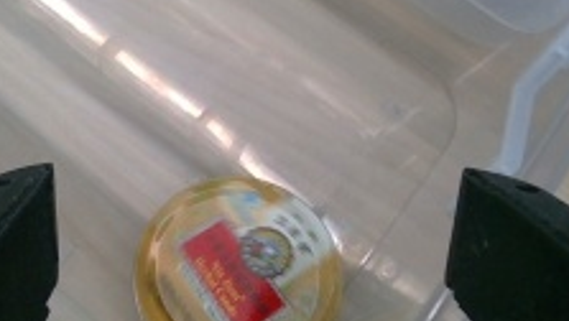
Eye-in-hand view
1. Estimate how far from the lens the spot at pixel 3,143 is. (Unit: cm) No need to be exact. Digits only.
21
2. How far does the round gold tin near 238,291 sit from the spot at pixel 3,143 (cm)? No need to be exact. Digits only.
11
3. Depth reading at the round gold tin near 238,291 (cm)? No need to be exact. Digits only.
19
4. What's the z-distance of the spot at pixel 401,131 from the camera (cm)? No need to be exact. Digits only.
25
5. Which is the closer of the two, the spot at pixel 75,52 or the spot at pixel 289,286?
spot at pixel 289,286
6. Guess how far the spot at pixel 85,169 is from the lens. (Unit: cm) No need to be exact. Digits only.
22
